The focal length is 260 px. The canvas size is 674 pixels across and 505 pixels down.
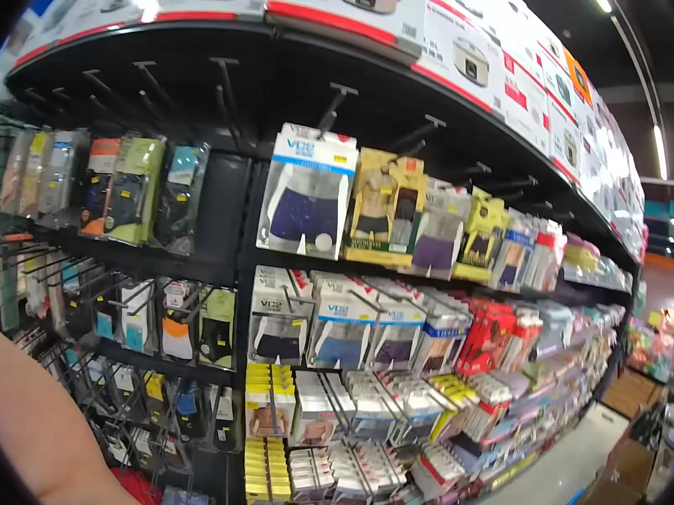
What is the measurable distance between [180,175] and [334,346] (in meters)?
0.53

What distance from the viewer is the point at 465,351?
626mm

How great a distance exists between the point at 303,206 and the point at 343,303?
9.49 inches

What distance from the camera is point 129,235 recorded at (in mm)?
440

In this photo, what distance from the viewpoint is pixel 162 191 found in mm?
498

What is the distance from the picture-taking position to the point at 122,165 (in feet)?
1.34

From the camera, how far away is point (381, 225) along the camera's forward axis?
1.544ft

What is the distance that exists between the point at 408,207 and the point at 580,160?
0.77 meters

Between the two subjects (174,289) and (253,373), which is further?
(253,373)

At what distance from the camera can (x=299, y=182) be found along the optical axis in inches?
15.04

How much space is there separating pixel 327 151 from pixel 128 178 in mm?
445

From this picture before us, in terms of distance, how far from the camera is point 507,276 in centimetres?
56.7

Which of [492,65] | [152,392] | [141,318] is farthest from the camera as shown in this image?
[152,392]

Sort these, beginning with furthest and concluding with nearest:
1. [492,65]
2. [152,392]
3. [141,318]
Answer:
[152,392] > [141,318] > [492,65]

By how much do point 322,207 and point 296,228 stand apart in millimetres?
50

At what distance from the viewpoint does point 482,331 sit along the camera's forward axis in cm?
60.1

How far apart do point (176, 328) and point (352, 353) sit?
46.1 cm

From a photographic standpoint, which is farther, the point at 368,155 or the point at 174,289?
the point at 174,289

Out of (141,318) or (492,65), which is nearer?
(492,65)

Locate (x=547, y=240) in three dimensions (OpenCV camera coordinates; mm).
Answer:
(578, -31, 539)

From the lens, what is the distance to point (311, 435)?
587 mm

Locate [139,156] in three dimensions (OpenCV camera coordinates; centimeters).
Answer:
(-45.5, -21.4, 43.6)

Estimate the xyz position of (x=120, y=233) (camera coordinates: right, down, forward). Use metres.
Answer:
(-0.487, -0.039, 0.430)
